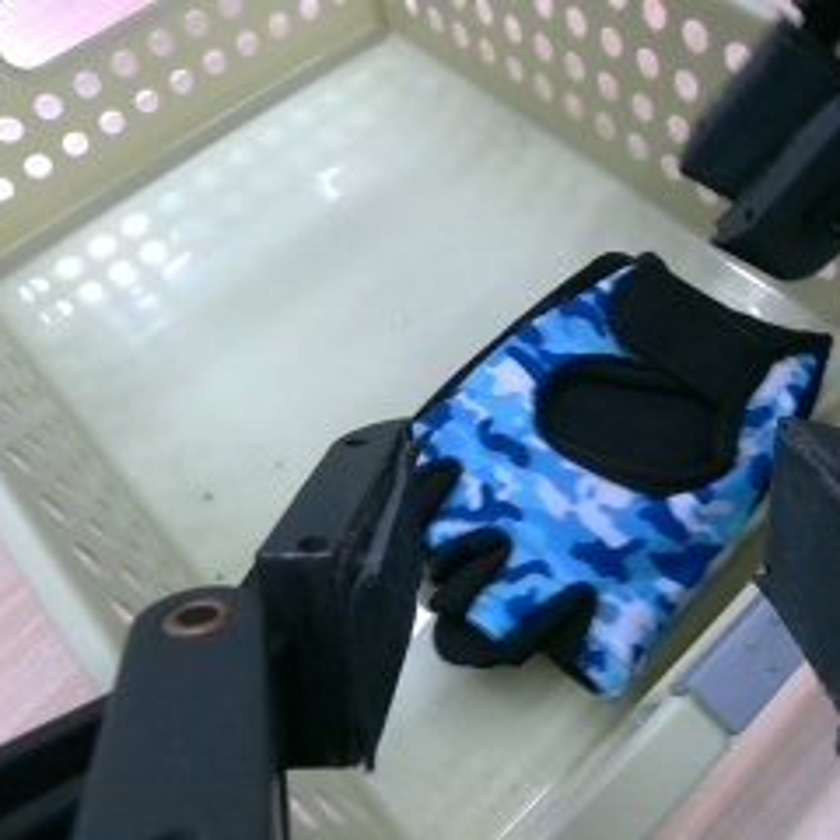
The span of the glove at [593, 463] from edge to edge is 12.1 cm.
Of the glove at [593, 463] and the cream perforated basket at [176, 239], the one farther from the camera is the cream perforated basket.
